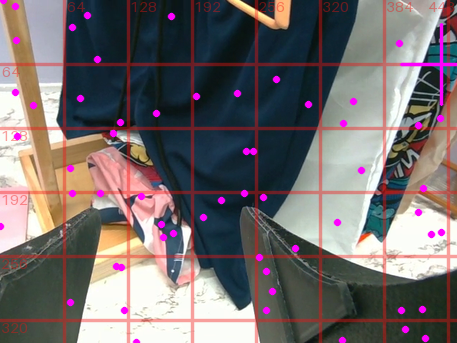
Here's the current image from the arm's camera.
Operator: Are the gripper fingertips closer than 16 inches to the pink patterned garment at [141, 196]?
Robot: yes
